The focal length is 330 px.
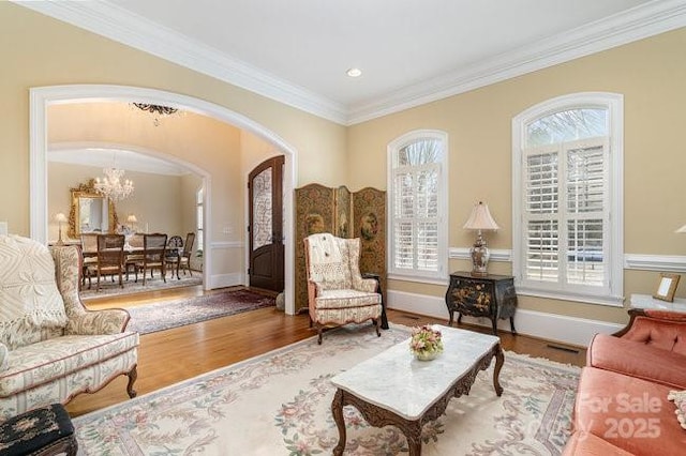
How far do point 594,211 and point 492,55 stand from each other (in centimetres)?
214

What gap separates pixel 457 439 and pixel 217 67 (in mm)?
4370

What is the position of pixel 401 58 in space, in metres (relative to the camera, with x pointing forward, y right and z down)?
(3.99, 0.71, -2.07)

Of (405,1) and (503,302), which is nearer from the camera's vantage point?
(405,1)

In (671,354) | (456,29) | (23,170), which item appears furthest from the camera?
(456,29)

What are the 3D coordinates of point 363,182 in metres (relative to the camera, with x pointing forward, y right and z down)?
(5.57, 0.36, -0.77)

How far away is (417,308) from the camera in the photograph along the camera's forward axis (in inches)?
191

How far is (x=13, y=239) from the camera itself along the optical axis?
96.1 inches

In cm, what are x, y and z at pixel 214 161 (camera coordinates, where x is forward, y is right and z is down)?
(683, -267, -139)

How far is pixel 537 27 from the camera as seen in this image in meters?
3.39

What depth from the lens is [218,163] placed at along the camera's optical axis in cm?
688

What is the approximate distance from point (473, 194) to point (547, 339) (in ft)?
6.28

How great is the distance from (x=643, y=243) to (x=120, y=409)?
15.5 ft

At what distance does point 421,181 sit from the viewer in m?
4.89

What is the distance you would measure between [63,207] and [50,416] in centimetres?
900

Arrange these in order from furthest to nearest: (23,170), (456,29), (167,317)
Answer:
(167,317), (456,29), (23,170)

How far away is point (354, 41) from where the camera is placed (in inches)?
142

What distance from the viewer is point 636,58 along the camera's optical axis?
3225mm

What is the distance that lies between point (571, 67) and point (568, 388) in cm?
326

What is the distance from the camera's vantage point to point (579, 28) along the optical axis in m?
3.40

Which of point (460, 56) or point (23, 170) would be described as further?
point (460, 56)

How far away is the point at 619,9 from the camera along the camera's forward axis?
3109mm

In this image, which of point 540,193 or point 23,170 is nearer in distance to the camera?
point 23,170
